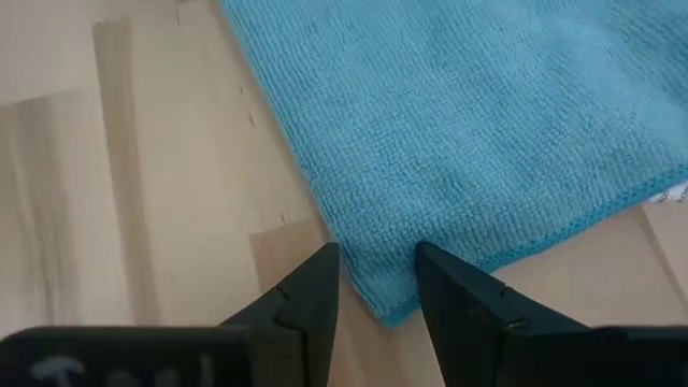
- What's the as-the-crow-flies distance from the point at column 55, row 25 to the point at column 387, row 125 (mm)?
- roughly 140 millimeters
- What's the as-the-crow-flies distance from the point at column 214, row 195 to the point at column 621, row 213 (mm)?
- roughly 141 millimeters
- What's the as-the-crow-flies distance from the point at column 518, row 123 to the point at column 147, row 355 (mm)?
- roughly 118 millimeters
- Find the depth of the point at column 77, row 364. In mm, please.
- It's about 35 millimeters away.
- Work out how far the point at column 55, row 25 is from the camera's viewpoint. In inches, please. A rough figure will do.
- The depth is 5 inches.
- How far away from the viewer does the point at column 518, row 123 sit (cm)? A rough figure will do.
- Maybe 11 centimeters.
